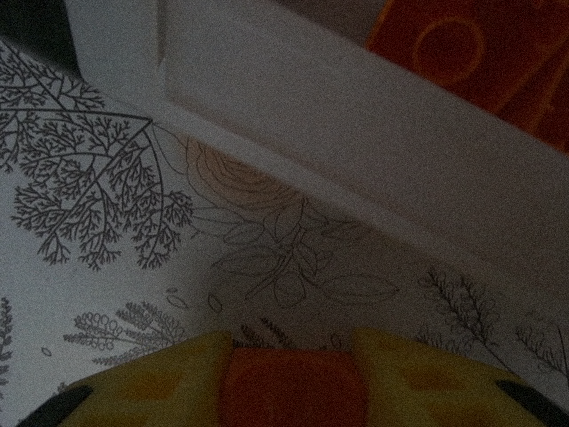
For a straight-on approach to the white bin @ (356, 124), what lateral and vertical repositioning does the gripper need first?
Shift 0.9 centimetres to the right and 6.2 centimetres up.
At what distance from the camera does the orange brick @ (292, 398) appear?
It's roughly 8.0 centimetres from the lens.
